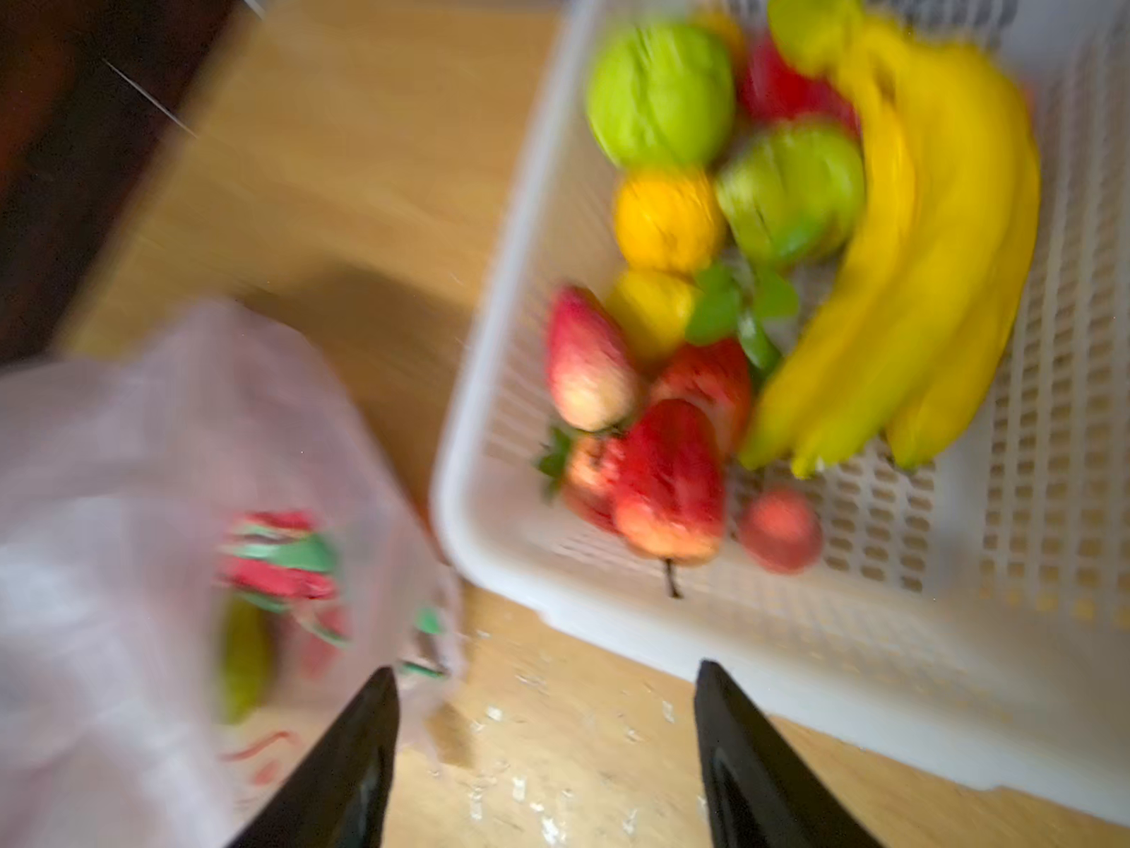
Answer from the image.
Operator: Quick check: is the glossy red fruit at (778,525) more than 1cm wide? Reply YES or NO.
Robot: YES.
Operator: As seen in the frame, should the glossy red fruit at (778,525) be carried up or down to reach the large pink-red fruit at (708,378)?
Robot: Up.
